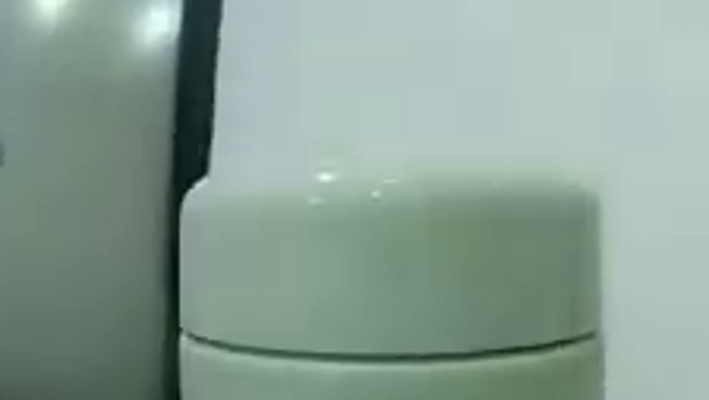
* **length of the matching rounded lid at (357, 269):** 50 millimetres
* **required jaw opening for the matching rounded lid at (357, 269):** 18 millimetres
